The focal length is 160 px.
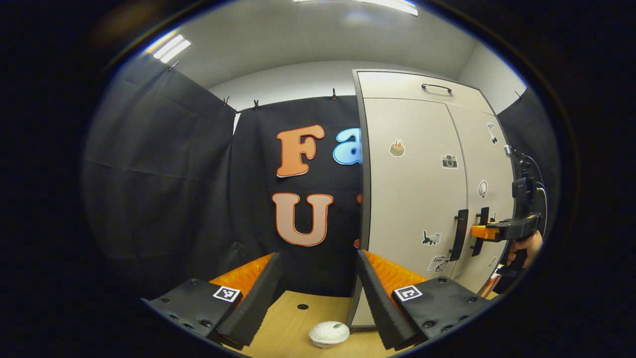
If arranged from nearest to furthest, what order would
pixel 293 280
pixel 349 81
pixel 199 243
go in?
pixel 199 243
pixel 293 280
pixel 349 81

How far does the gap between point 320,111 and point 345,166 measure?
1.432 feet

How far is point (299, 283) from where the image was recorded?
0.792m

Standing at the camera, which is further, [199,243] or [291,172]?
[291,172]

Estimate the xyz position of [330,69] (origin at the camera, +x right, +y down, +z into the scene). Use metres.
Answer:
(0.166, -1.647, 1.580)

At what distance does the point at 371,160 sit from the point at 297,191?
56.5 cm

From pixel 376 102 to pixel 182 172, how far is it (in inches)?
32.27

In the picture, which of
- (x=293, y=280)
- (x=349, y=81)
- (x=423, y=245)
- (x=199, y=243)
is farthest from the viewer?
(x=349, y=81)

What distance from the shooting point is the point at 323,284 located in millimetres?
771

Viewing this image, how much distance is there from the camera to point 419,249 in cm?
29.0

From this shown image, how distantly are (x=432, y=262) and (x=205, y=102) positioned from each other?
4.130ft

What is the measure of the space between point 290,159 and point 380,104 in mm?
624

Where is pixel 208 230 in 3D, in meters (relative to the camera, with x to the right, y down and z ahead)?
(-0.555, 0.289, 0.633)

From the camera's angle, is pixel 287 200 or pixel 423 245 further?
pixel 287 200

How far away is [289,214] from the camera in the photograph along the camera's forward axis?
2.787ft

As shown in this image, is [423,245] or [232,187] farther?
[232,187]

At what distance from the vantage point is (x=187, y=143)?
0.556 m

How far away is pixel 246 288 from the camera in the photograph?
7.5 centimetres

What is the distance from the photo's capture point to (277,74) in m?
1.643

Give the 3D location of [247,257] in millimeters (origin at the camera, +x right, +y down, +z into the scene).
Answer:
(-420, 523, 790)

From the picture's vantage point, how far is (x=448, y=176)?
29.2 centimetres

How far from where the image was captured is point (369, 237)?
0.330 meters

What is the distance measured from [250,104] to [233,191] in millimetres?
770
